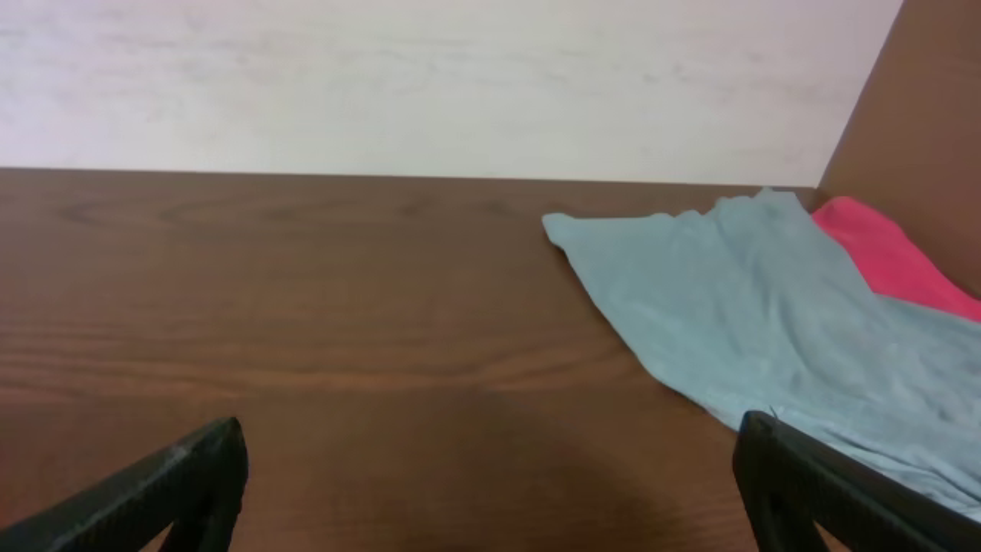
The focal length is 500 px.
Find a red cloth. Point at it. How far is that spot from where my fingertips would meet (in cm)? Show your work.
Where the fingertips would meet: pixel (485, 456), depth ≈ 9.5 cm
Red cloth: pixel (898, 252), depth ≈ 45.3 cm
Ahead = object depth − fingertip depth = 45.3 − 9.5 = 35.8 cm
Right of the fingertips ≈ 38.0 cm
Down from the fingertips ≈ -5.5 cm
Total distance = √(ahead² + right² + down²) = √(35.8² + 38.0² + (-5.5)²) = 52.5 cm
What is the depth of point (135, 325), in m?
0.349
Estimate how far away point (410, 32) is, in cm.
50.4
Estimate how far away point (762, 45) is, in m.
0.530
